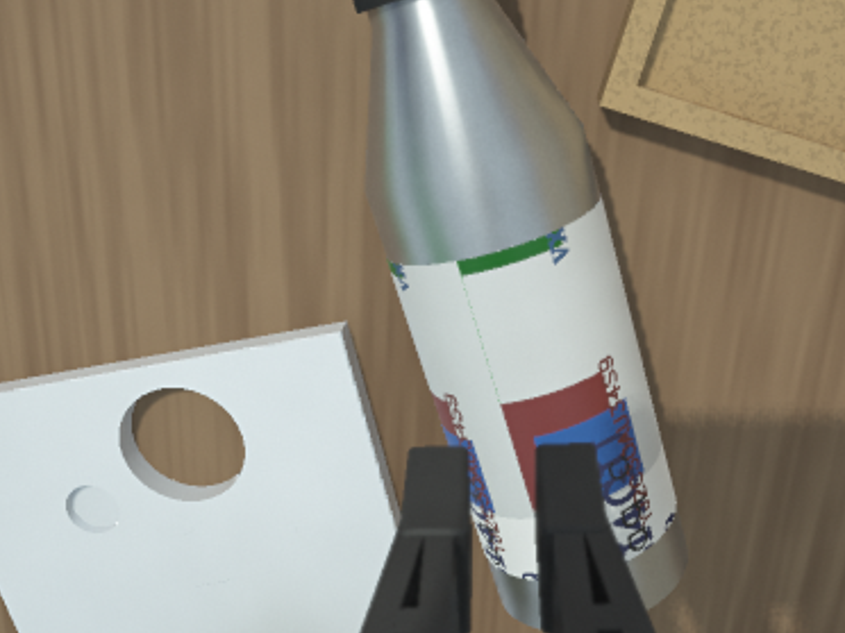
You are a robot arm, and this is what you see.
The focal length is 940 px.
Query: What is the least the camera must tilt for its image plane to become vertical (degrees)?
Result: Approximately 69 degrees.
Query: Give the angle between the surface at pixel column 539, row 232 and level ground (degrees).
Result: Approximately 27 degrees.
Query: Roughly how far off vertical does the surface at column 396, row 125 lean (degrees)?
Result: Approximately 50 degrees.
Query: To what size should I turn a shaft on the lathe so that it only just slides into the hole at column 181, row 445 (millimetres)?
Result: Approximately 35 millimetres.
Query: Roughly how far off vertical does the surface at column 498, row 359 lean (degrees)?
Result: Approximately 81 degrees.
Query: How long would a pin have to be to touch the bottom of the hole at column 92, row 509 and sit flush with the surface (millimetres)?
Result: Approximately 3 millimetres.
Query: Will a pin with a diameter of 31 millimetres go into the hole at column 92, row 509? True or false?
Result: False.
